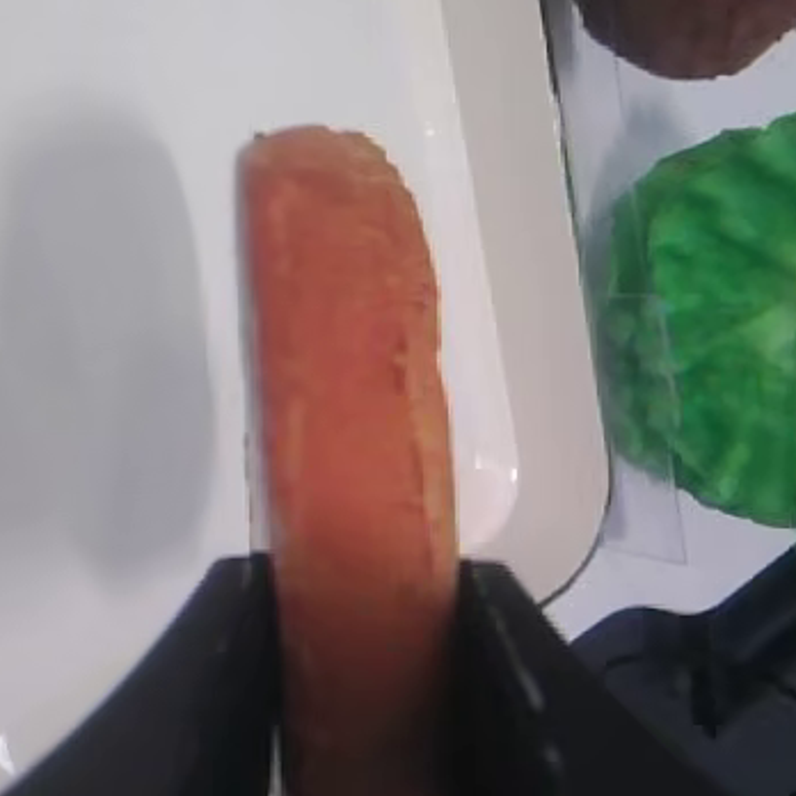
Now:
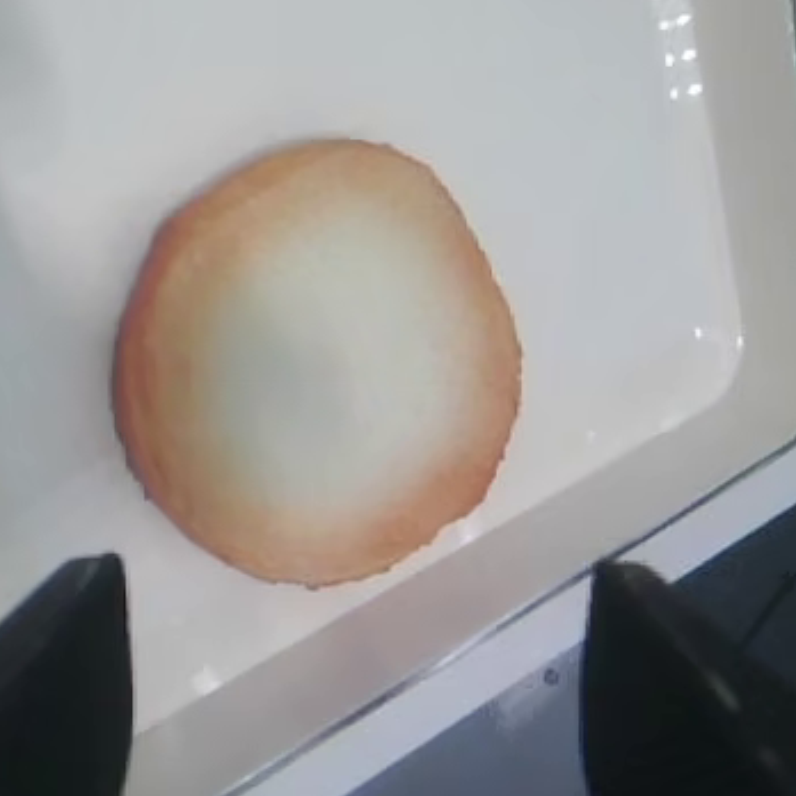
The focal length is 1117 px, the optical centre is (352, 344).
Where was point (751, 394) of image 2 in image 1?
[528, 530]
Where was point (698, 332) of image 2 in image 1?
[478, 463]
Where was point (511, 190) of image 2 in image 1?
hidden
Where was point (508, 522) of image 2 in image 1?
hidden
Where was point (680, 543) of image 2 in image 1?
hidden
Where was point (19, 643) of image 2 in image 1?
on the gripper
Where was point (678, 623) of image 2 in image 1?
on the gripper
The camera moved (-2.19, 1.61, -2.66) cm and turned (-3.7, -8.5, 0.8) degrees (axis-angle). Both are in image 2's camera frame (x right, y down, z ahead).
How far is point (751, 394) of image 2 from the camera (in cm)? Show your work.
Same point in image 1: (528, 530)
Lens distortion: small
Corrected for the turn = (528, 530) rotated by (3.7, 8.5, -0.8) degrees = (703, 458)
Parallax in y = 458 - 394 = 64 px
Pixels from centre = 458 - 344 = 114 px
Depth = (focal length · move down - pixels from centre · move ahead) / parallax = (1117 · 1.61 - 114 · (-2.66)) / 64 = (1798.37 - (-303.24)) / 64 = 2101.61 / 64 = 32.8 cm
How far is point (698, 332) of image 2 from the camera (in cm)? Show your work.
Same point in image 1: (478, 463)
Lens distortion: small
Corrected for the turn = (478, 463) rotated by (3.7, 8.5, -0.8) degrees = (650, 390)
Parallax in y = 390 - 332 = 58 px
Pixels from centre = 390 - 344 = 46 px
Depth = (focal length · move down - pixels from centre · move ahead) / parallax = (1117 · 1.61 - 46 · (-2.66)) / 58 = (1798.37 - (-122.36)) / 58 = 1920.73 / 58 = 33.1 cm
